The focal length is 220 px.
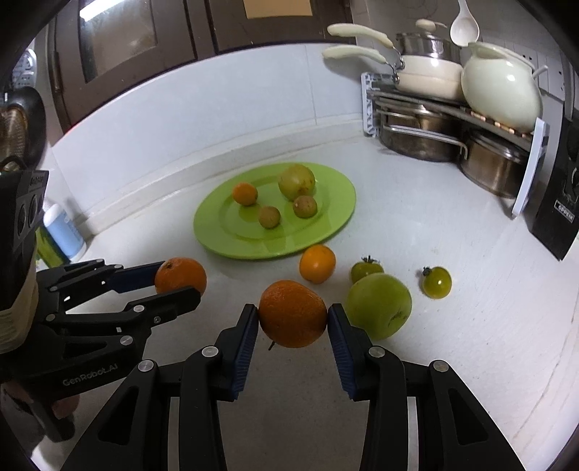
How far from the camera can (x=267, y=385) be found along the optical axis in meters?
0.144

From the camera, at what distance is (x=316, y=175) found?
32.9 cm

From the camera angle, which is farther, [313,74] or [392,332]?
[313,74]

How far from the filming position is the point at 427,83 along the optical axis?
0.267 m

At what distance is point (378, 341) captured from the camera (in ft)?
0.511

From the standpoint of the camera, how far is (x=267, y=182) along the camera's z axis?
35.2cm

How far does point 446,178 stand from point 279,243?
326 mm

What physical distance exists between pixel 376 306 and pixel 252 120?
16.73 inches

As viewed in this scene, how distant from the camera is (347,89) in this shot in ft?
1.360

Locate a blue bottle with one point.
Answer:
(64, 232)

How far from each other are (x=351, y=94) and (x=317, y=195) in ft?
1.105

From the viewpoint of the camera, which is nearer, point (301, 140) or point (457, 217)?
point (457, 217)

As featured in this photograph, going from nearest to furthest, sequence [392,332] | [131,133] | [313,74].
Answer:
[392,332] < [131,133] < [313,74]

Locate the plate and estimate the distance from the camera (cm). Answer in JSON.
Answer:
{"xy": [325, 232], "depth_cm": 22.8}

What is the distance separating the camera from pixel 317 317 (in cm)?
11.2

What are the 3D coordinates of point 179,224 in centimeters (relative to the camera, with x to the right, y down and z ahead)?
(-18.1, -3.9, 32.1)

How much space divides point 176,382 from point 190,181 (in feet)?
1.434

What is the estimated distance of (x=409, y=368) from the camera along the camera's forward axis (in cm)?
7.0

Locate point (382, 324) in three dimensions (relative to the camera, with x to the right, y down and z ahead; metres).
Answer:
(0.059, 0.049, 0.133)
